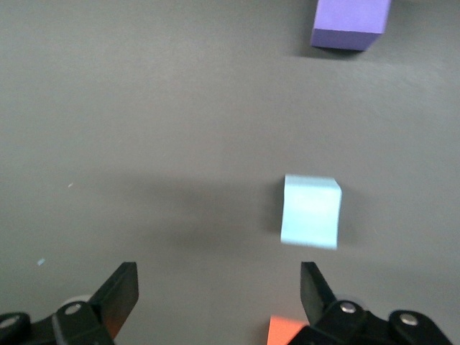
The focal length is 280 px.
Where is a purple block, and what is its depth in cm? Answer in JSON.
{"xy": [351, 24], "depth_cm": 26.1}
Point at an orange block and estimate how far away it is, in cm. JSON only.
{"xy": [284, 331], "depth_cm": 36.0}
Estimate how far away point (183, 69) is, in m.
0.354
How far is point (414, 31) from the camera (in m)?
0.296
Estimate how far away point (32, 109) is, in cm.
41.0
